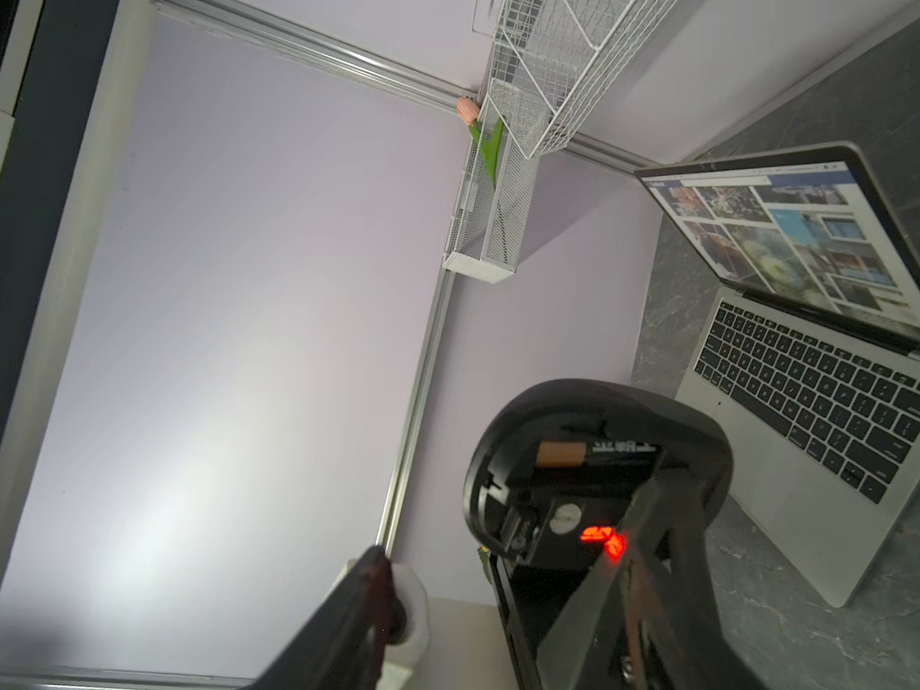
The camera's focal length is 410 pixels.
| depth to the laptop at (832, 372) (centimeters) | 40 |
| the laptop at (832, 372) left/right of gripper | right |
